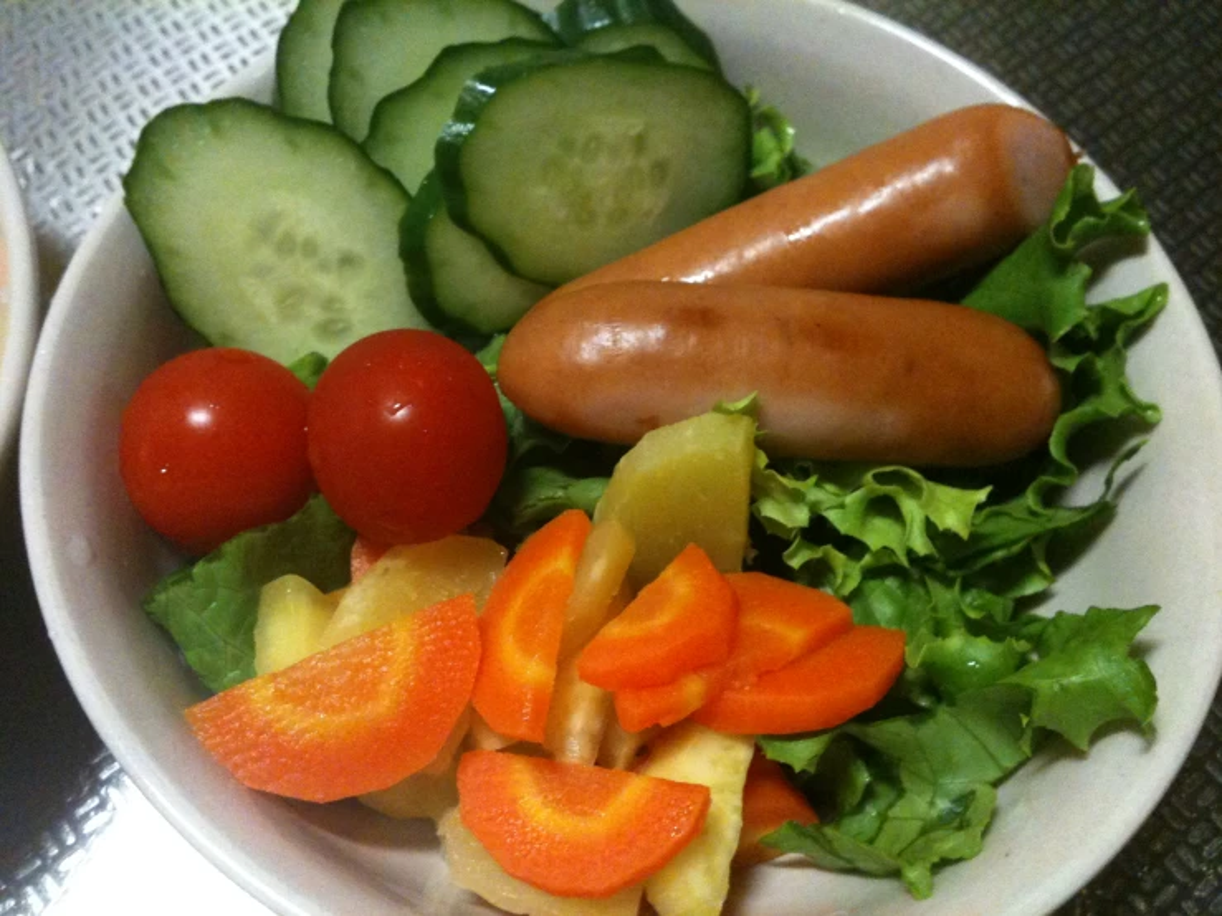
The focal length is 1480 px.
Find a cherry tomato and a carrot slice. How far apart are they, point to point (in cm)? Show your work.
Cherry tomato: at (407, 437), depth ≈ 20.5 cm
Carrot slice: at (348, 708), depth ≈ 19.5 cm
Offset across the image ≈ 3.6 cm
Depth offset = 20.5 − 19.5 = 1.0 cm
Total distance = √(offset across the image² + depth offset²) = √(3.6² + 1.0²) = 3.7 cm
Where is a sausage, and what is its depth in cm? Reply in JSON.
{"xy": [791, 371], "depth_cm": 21.2}
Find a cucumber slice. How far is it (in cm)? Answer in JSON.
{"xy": [589, 157], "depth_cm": 22.9}
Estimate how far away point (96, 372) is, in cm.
21.7
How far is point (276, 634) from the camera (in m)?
0.206
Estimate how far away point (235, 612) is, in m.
0.210
